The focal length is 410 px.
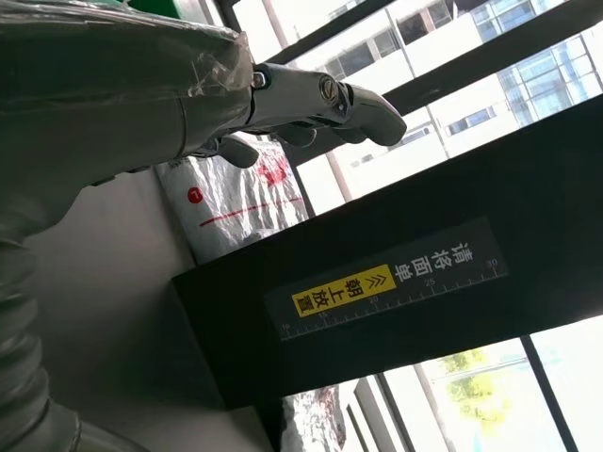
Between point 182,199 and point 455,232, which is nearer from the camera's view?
point 455,232

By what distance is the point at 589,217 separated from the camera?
0.293m

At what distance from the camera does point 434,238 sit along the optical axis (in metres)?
0.332

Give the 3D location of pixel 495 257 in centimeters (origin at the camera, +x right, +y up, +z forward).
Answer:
(15.1, -2.5, 31.8)

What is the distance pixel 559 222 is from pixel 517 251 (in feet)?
0.116

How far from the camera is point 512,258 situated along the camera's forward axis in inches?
12.35

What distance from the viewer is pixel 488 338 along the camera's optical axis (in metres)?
0.327

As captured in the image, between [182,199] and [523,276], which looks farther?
[182,199]

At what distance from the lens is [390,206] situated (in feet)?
1.122

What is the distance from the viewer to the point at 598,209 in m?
0.290

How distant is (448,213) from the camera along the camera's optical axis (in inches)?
12.83

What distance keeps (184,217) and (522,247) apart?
35.5cm

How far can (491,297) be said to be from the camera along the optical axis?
0.322 m

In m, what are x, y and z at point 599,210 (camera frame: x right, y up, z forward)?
(0.214, 0.011, 0.290)

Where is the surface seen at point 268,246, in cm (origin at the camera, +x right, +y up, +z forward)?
(-3.1, -1.9, 38.4)

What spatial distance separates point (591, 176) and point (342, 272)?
201mm

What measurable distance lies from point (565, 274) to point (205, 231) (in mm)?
363

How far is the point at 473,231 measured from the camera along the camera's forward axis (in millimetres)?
321

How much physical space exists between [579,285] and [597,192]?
2.73 inches

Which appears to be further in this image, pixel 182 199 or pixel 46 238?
pixel 182 199

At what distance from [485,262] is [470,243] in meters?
0.019
